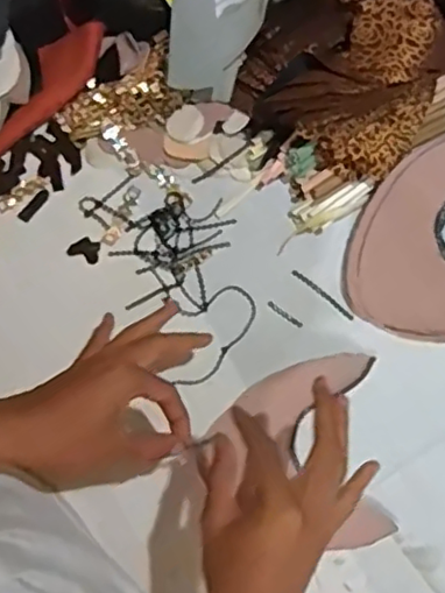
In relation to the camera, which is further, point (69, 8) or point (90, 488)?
point (69, 8)

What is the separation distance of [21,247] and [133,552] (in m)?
0.294

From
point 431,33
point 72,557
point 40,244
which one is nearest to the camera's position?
point 72,557

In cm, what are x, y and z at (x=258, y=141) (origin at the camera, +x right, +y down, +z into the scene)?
(3.4, -14.9, 65.3)

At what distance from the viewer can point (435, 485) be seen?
61.1 cm

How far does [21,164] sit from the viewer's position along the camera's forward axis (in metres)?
0.671

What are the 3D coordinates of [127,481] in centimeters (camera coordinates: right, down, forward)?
(-8.3, 16.2, 61.9)

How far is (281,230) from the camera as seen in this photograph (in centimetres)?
65.3

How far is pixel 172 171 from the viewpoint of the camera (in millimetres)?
663

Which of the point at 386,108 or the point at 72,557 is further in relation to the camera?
the point at 386,108

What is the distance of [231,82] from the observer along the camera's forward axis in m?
0.651

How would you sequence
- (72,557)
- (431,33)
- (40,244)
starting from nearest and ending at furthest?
(72,557) → (431,33) → (40,244)

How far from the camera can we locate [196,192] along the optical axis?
2.176 ft

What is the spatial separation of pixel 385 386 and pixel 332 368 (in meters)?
0.050

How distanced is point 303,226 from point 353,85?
13.6 cm

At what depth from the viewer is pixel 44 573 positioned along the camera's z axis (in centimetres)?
42.5

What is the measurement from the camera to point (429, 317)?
0.624 metres

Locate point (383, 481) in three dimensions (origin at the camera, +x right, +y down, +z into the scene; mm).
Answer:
(143, 164, 615)

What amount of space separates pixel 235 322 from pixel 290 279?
0.066 metres

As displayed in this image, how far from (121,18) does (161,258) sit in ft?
0.752

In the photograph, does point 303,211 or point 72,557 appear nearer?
point 72,557

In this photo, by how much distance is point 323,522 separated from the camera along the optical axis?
18.20 inches

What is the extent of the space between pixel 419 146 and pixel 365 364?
20.4cm
